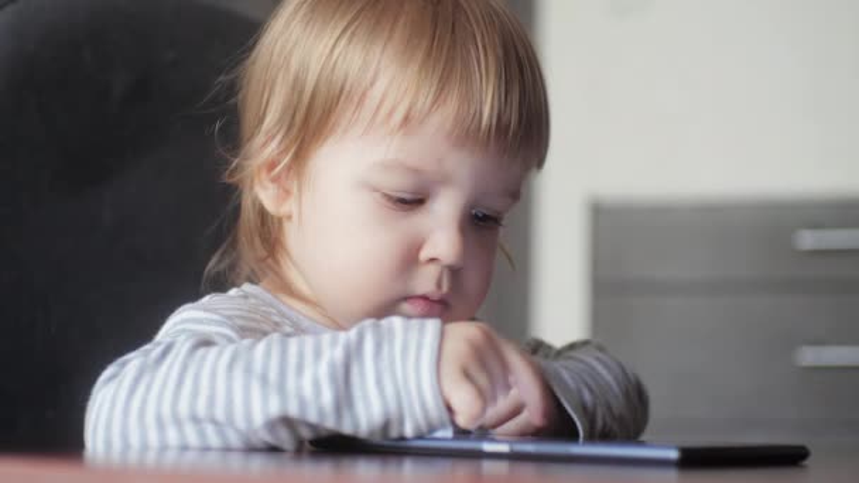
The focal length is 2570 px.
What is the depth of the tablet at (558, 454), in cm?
138.1
